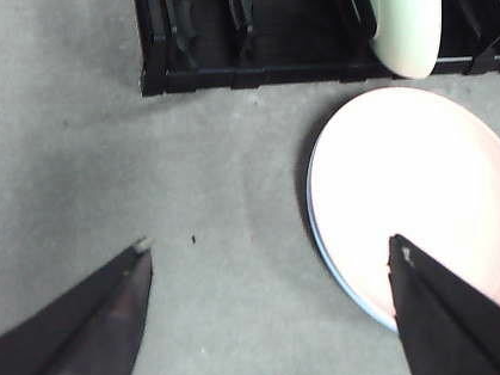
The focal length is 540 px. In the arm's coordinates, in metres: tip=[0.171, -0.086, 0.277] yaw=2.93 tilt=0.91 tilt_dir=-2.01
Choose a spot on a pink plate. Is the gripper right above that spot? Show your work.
Pink plate: pixel (403, 164)
Where the gripper would land: (156, 369)
Gap right in the image: about 0.188 m
Gap up in the image: about 0.161 m
Image right, in the arm's axes = (cos(yaw), sin(yaw)) = (cos(2.93), sin(2.93)) = (-0.978, 0.210)
Image up, in the arm's axes = (-sin(yaw), cos(yaw)) = (-0.210, -0.978)
Move = gap right * image right + gap up * image up = 0.188 * (-0.978, 0.210) + 0.161 * (-0.210, -0.978) = (-0.218, -0.118) m
Goal = tip + move = (0.171, -0.086) + (-0.218, -0.118) = (-0.047, -0.204) m
Length of the move = sqrt((-0.218)^2 + (-0.118)^2) = 0.248 m
Lined up (within 0.02 m)? 0.248 >= 0.02, so no
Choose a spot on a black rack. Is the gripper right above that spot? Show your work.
Black rack: pixel (223, 22)
Where the gripper would land: (156, 369)
Gap right in the image: about 0.027 m
Gap up in the image: about 0.267 m
Image right, in the arm's axes = (cos(yaw), sin(yaw)) = (cos(2.93), sin(2.93)) = (-0.978, 0.210)
Image up, in the arm's axes = (-sin(yaw), cos(yaw)) = (-0.210, -0.978)
Move = gap right * image right + gap up * image up = 0.027 * (-0.978, 0.210) + 0.267 * (-0.210, -0.978) = (-0.082, -0.255) m
Goal = tip + move = (0.171, -0.086) + (-0.082, -0.255) = (0.089, -0.341) m
Length of the move = sqrt((-0.082)^2 + (-0.255)^2) = 0.268 m
Lined up (within 0.02 m)? 0.268 >= 0.02, so no
